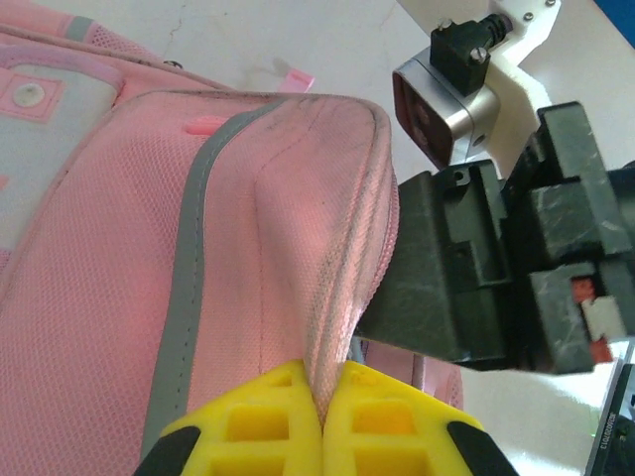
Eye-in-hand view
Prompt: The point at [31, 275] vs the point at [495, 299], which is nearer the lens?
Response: Going with the point at [495, 299].

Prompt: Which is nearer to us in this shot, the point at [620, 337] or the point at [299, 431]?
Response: The point at [299, 431].

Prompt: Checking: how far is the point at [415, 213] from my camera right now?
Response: 11.8 centimetres from the camera.

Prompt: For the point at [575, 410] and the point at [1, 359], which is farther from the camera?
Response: That's the point at [575, 410].

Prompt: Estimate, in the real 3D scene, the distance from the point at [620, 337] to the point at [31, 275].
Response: I get 18.8 centimetres.

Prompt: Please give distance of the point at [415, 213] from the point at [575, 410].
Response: Looks like 42.4 centimetres.

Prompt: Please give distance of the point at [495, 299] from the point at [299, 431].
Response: It's about 7.0 centimetres.

